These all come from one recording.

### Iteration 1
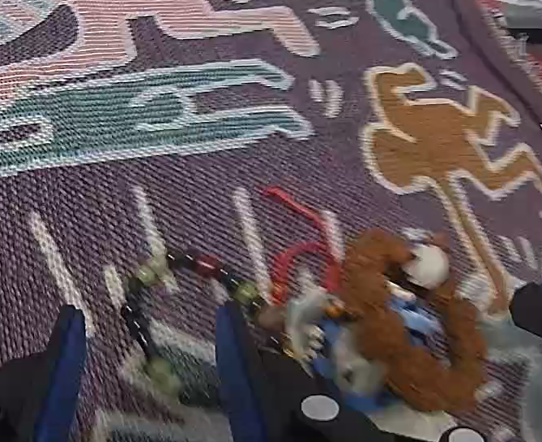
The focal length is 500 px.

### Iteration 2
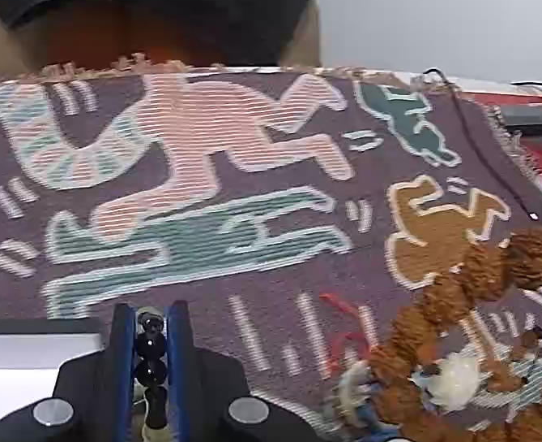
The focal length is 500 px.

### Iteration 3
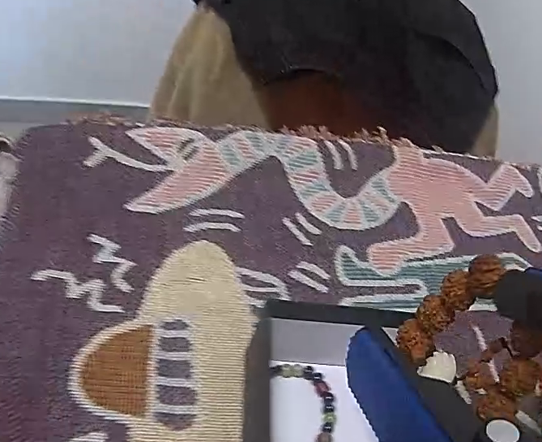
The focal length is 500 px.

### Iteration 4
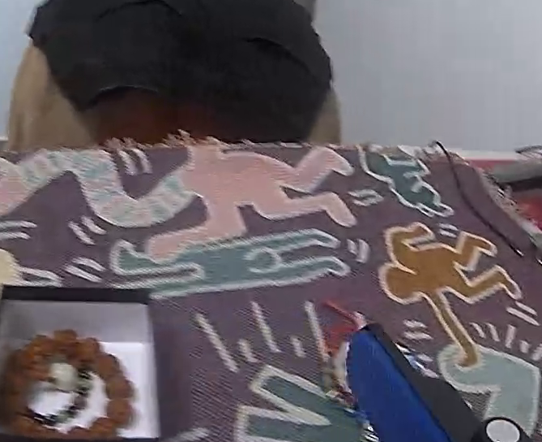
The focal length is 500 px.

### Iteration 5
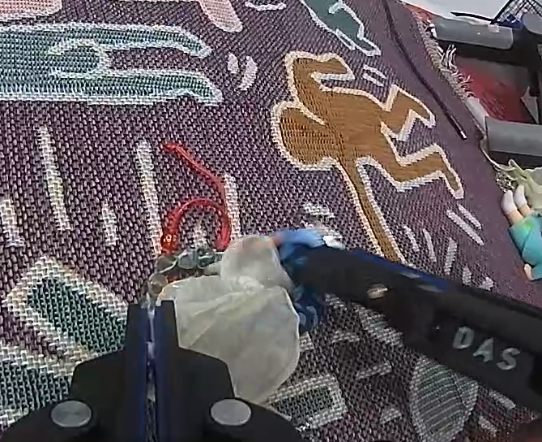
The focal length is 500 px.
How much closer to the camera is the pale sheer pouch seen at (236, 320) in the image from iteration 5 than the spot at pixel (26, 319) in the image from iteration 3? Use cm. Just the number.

12.9

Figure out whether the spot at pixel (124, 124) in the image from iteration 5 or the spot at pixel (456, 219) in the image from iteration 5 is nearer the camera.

spot at pixel (124, 124) in the image from iteration 5


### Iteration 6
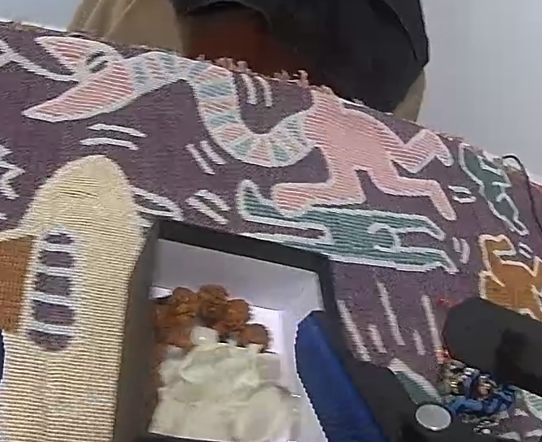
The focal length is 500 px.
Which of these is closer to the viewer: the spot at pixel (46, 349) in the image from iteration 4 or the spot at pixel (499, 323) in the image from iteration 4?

spot at pixel (46, 349) in the image from iteration 4

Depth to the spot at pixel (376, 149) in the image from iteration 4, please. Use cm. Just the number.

66.1

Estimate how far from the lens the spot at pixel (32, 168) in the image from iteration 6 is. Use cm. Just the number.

30.2

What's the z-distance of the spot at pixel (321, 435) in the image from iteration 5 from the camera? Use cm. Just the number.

20.8

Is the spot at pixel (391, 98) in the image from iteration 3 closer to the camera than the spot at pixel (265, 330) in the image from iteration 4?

No

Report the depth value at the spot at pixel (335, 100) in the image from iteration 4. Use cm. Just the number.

82.5

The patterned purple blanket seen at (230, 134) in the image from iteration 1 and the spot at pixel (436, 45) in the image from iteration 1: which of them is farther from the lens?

spot at pixel (436, 45) in the image from iteration 1

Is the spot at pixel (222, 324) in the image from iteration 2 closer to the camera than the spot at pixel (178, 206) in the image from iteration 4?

Yes

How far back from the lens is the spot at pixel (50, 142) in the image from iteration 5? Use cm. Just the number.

20.8

